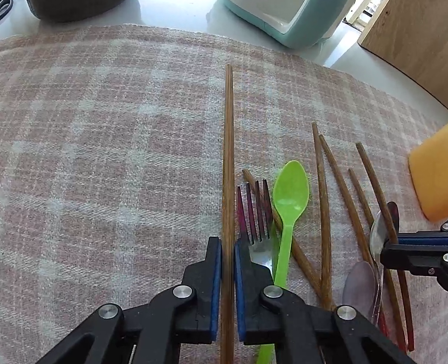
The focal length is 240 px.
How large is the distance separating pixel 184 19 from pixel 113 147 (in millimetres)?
173

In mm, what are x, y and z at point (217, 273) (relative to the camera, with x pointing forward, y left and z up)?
(92, 3, -37)

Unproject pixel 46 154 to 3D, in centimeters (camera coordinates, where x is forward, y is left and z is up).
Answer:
(12.9, 12.2, 1.9)

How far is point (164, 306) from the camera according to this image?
7.0 cm

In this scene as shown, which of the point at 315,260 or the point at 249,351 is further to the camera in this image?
the point at 315,260

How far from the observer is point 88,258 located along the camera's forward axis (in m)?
0.12

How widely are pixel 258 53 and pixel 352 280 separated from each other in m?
0.22

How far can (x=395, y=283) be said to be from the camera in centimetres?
16.1

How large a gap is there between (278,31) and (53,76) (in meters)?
0.22

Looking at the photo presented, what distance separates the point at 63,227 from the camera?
119 mm

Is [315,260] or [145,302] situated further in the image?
[315,260]

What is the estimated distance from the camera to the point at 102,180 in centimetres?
13.5

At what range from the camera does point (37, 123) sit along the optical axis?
0.441 feet

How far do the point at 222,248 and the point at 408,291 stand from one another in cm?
20.0

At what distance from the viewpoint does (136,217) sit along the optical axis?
0.13 m

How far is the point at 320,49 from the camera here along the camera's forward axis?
0.26 metres

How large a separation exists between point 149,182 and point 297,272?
4.40 inches

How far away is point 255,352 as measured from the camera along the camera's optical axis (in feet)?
0.39

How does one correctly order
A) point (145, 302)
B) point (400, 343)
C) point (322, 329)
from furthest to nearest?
point (400, 343) > point (145, 302) > point (322, 329)

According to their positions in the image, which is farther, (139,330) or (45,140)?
(45,140)

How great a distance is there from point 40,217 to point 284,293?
143 millimetres

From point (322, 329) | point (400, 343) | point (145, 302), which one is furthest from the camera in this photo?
point (400, 343)

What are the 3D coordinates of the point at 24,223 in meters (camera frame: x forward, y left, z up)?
(0.111, 0.128, -0.026)
